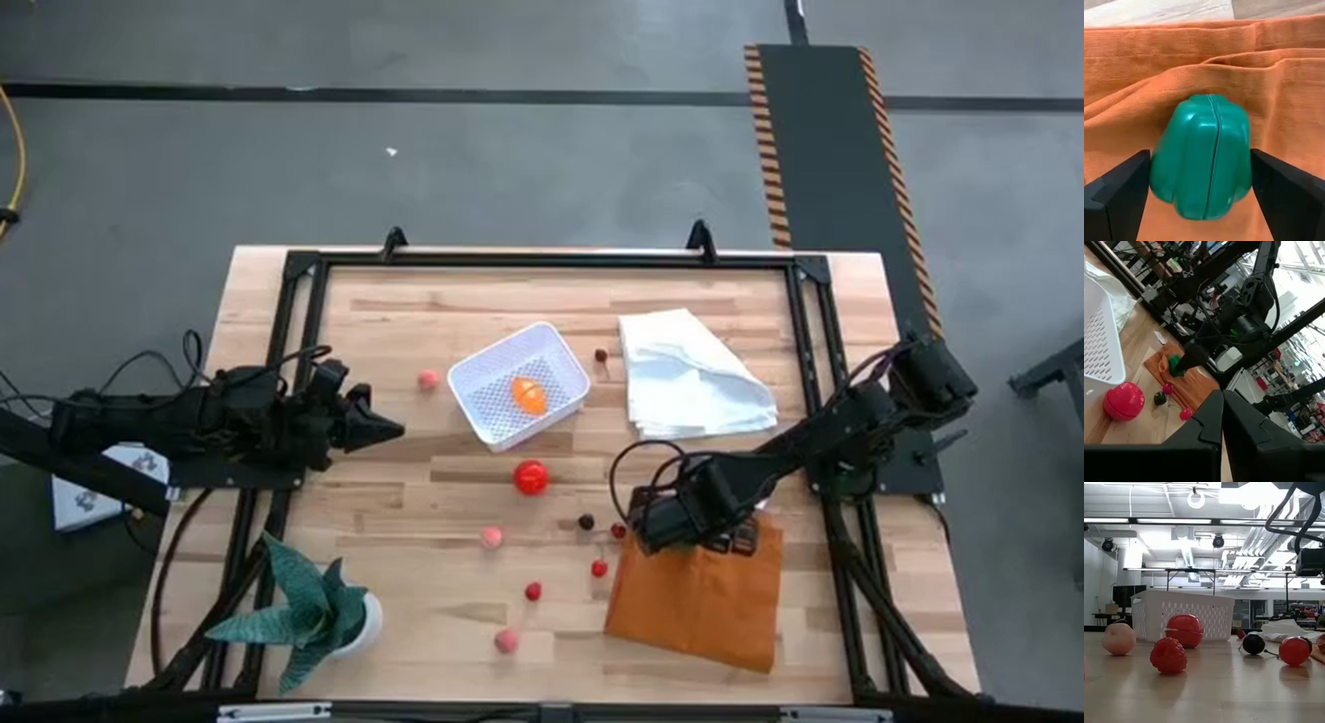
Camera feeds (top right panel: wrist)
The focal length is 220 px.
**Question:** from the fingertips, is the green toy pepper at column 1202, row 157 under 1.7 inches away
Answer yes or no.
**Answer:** yes

